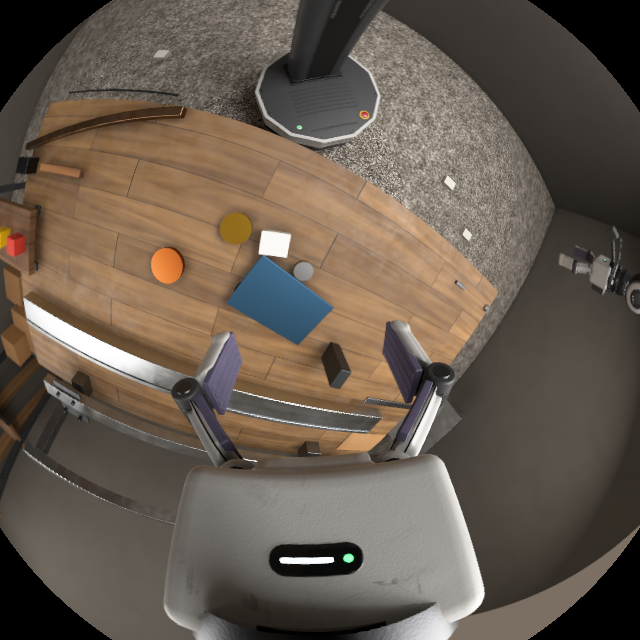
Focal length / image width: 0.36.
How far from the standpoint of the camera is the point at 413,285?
588mm

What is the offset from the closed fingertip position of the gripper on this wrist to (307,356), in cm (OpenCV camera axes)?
(-2.9, 8.7, 50.1)

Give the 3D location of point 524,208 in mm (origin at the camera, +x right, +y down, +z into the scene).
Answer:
(1865, -1017, 1325)

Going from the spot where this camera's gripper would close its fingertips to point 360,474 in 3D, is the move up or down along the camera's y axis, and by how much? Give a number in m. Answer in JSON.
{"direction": "down", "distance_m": 0.022}

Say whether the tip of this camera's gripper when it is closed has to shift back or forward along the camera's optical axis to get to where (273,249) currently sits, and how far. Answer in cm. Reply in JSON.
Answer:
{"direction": "forward", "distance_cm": 31.4}

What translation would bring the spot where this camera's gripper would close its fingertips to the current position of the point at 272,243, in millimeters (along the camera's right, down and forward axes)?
(-91, -171, 308)

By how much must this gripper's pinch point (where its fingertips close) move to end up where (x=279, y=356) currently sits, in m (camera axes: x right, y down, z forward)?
(-0.106, 0.085, 0.483)

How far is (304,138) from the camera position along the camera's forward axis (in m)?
0.759

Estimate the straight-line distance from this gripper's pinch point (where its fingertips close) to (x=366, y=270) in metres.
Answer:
0.445

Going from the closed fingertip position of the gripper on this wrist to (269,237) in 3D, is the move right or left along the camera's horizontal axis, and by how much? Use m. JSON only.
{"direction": "left", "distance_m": 0.096}

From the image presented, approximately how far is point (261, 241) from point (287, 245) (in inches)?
2.13

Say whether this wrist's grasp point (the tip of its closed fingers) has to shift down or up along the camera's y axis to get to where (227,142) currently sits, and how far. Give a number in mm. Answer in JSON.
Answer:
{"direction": "up", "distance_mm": 376}

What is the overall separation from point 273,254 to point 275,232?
46 millimetres

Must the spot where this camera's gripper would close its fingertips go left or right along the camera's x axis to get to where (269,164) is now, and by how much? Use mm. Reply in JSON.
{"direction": "left", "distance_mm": 97}

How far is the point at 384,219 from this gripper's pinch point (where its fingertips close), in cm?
45.8

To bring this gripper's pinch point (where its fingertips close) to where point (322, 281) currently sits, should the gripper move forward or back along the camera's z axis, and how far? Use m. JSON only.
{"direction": "forward", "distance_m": 0.401}

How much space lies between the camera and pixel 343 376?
534mm

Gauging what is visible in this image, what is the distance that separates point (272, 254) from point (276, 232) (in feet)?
0.153

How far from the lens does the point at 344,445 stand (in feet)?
3.009

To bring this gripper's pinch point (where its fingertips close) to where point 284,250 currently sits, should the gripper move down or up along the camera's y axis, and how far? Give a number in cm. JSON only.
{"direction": "up", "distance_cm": 15.8}
